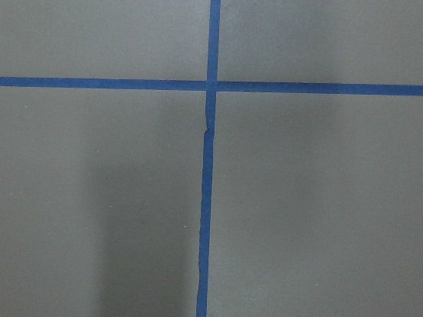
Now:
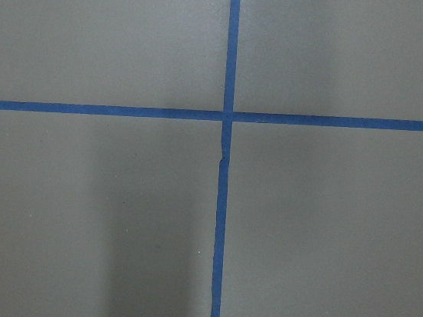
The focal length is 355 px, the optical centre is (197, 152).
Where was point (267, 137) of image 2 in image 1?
[253, 106]
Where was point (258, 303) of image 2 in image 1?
[247, 277]
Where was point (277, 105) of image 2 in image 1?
[262, 73]
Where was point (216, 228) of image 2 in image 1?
[202, 201]
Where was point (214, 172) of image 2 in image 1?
[199, 144]
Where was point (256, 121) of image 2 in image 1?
[241, 90]
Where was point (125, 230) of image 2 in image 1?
[109, 206]
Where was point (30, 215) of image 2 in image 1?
[11, 194]
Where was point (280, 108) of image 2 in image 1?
[266, 75]
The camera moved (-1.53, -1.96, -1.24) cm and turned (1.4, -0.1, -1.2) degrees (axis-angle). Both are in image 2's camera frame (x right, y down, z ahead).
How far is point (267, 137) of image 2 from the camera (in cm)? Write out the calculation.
Same point in image 1: (253, 106)
Lens distortion: small
With the camera's turn undone = (253, 106) rotated by (-1.4, 0.1, 1.2) degrees = (254, 116)
Parallax in y = 116 - 137 = -21 px
Pixels from centre = 116 - 152 = -36 px
Depth = (focal length * move down - pixels from centre * move ahead) / parallax = (355 * (-1.96) - (-36) * (-1.24)) / (-21) = (-695.8 - 44.64) / (-21) = -740.44 / (-21) = 35.3 cm
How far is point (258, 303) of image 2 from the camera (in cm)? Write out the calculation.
Same point in image 1: (247, 277)
Lens distortion: small
With the camera's turn undone = (247, 277) rotated by (-1.4, 0.1, 1.2) degrees = (245, 288)
Parallax in y = 288 - 303 = -15 px
Pixels from centre = 288 - 152 = 136 px
Depth = (focal length * move down - pixels from centre * move ahead) / parallax = (355 * (-1.96) - 136 * (-1.24)) / (-15) = (-695.8 - (-168.64)) / (-15) = -527.16 / (-15) = 35.1 cm
